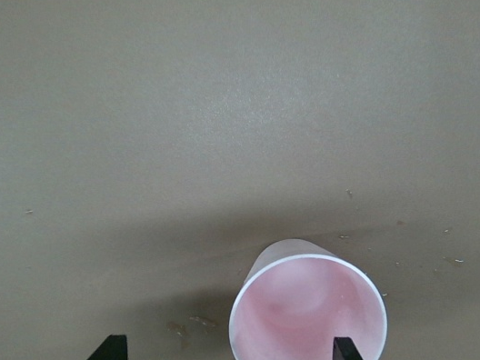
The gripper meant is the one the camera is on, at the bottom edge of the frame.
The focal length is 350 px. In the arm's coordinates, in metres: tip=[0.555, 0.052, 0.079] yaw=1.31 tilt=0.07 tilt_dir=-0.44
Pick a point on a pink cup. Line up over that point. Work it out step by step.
Pink cup: at (302, 298)
Going straight down, the gripper lands at: (233, 329)
Gap right in the image ≈ 0.042 m
Gap up in the image ≈ -0.011 m (as if seen from straight overhead; perspective puts the point's pixel above the landing spot)
Image right, in the arm's axes = (cos(yaw), sin(yaw)) = (cos(1.31), sin(1.31)) = (0.258, 0.966)
Image up, in the arm's axes = (-sin(yaw), cos(yaw)) = (-0.966, 0.258)
Move = gap right × image right + gap up × image up = 0.042 × (0.258, 0.966) + (-0.011) × (-0.966, 0.258) = (0.021, 0.038) m
Goal = tip + move = (0.555, 0.052) + (0.021, 0.038) = (0.576, 0.090) m
Length of the move = √(0.021² + 0.038²) = 0.043 m
Lined up before moving (within 0.02 m)? 0.043 ≥ 0.02, so no
